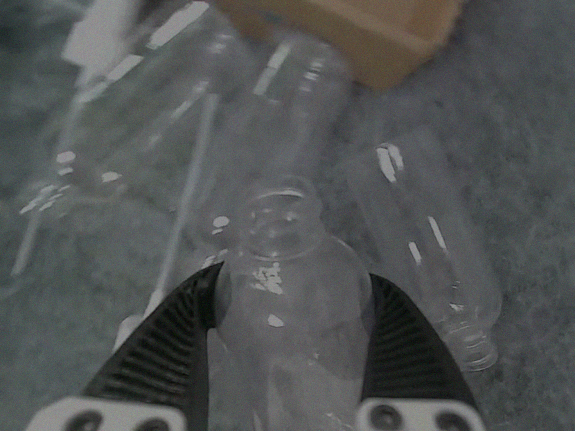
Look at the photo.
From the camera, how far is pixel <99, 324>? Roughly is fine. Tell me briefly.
Roughly 20 centimetres from the viewpoint.

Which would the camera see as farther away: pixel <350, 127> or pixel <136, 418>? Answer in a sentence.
It would be pixel <350, 127>.

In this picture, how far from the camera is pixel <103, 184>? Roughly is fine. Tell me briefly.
Roughly 19 centimetres.

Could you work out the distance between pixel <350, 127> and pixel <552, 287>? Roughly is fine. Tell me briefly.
Looks like 13 centimetres.

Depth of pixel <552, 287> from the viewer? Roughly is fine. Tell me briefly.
Depth: 20 centimetres.

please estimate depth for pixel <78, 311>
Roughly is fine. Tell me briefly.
20 centimetres or so.

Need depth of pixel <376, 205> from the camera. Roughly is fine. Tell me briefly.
20 centimetres or so.

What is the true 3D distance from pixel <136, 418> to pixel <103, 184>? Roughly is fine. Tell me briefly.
Somewhere around 14 centimetres.

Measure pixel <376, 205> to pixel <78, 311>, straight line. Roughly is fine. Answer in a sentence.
My estimate is 15 centimetres.

